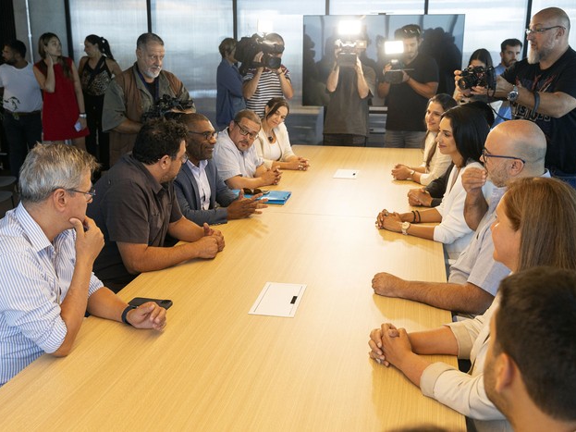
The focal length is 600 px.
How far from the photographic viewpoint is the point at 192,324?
1.94m

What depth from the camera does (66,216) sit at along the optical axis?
190 cm

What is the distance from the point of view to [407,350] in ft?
5.57

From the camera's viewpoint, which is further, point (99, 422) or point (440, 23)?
point (440, 23)

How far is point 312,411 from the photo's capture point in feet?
4.84

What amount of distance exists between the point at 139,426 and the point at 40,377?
38 cm

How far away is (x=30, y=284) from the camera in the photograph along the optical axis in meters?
1.70

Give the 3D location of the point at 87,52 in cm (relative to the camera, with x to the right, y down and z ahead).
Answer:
(-240, -195, 707)

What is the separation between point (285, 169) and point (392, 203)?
130cm

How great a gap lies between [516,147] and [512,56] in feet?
14.8

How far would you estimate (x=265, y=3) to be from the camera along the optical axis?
746 cm

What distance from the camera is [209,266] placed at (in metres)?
2.49

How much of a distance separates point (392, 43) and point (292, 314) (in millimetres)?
4363

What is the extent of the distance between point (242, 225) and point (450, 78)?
436cm

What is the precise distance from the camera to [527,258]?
1583mm

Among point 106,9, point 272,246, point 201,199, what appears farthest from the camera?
point 106,9

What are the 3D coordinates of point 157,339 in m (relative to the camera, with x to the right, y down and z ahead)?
(-0.40, 0.38, 1.83)

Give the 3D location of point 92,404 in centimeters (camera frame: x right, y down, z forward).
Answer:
(-49, 47, 147)

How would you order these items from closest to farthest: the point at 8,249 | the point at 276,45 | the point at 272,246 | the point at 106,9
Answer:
the point at 8,249 → the point at 272,246 → the point at 276,45 → the point at 106,9

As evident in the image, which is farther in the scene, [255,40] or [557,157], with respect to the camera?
[255,40]

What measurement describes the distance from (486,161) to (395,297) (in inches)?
30.9

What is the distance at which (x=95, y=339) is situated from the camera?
5.97ft

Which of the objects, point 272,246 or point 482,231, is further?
point 272,246
